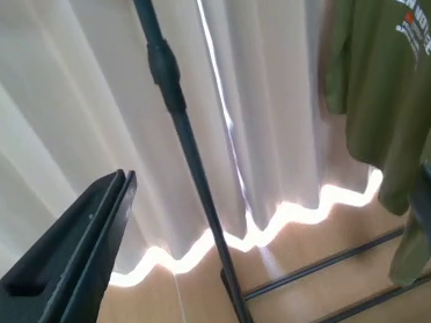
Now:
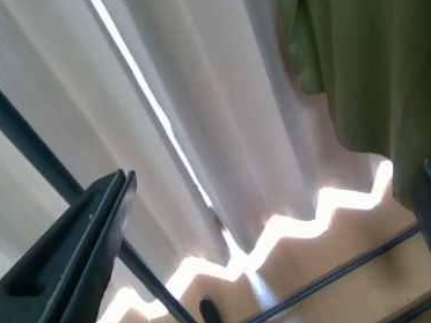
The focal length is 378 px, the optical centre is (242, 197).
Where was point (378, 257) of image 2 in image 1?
[368, 249]
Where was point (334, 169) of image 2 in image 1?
[337, 172]
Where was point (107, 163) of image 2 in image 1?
[178, 148]
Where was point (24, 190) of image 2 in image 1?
[116, 162]
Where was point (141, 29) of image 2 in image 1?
[232, 56]
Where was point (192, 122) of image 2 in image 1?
[248, 124]
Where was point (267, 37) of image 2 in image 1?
[315, 70]
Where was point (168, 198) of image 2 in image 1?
[216, 180]
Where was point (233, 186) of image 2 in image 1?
[264, 176]
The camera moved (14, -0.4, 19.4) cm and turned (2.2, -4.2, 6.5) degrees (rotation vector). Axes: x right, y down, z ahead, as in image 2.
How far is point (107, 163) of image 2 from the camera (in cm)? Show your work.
In image 1: (178, 148)
Lens distortion: small
Corrected for the turn = (178, 148) rotated by (-2.2, 4.2, -6.5) degrees = (202, 169)
Shift in x = 202 − 107 = 95 px
Pixels from centre = 202 − 242 = -40 px
Depth = (focal length × move right − pixels from centre × move ahead) ÷ shift = (378 × 14 − (-40) × 19.4) ÷ 95 = (5292 − (-776)) ÷ 95 = 6068 ÷ 95 = 63.9 cm
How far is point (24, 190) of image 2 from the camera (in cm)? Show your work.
In image 1: (116, 162)
Lens distortion: small
Corrected for the turn = (116, 162) rotated by (-2.2, 4.2, -6.5) degrees = (144, 190)
Shift in x = 144 − 24 = 120 px
Pixels from centre = 144 − 242 = -98 px
Depth = (focal length × move right − pixels from centre × move ahead) ÷ shift = (378 × 14 − (-98) × 19.4) ÷ 120 = (5292 − (-1901.2)) ÷ 120 = 7193.2 ÷ 120 = 59.9 cm
